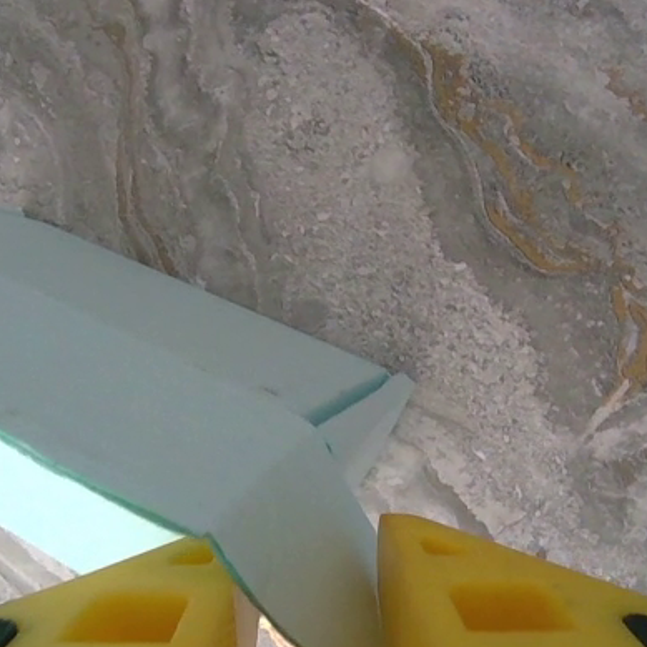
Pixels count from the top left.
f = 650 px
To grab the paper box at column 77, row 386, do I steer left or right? Left
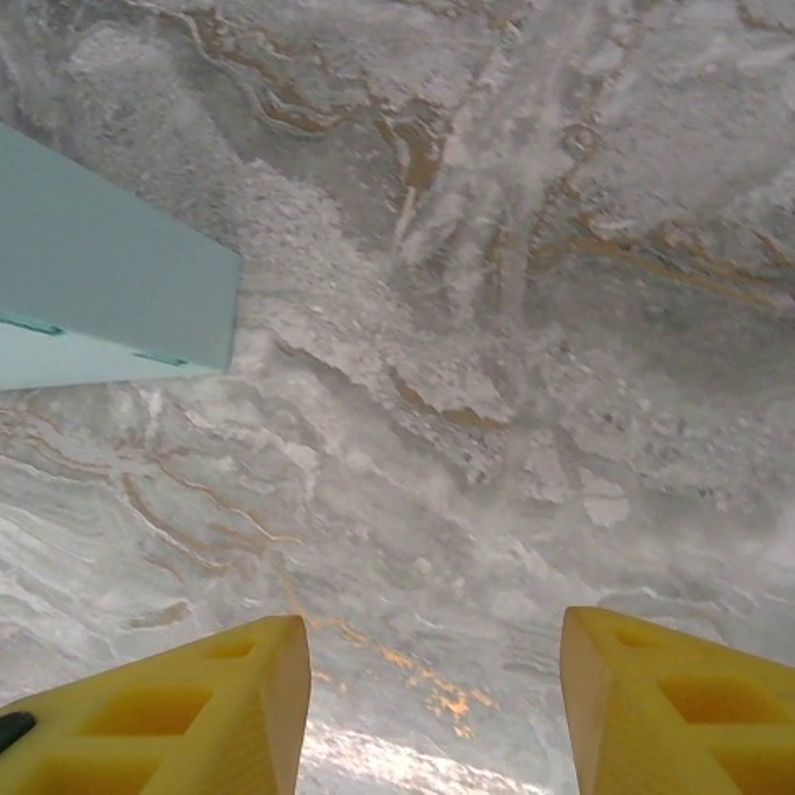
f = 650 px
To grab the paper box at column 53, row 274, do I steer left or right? Left
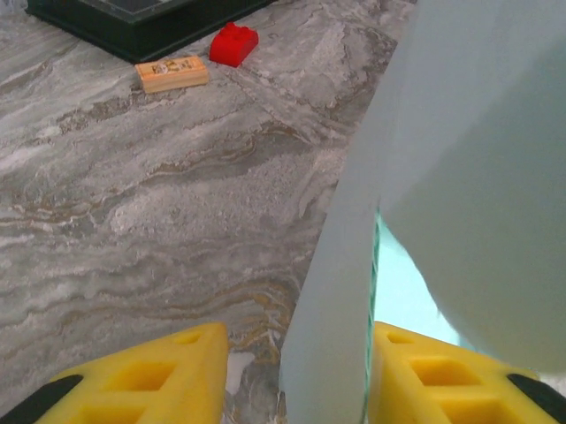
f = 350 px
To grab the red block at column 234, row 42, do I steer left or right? Left
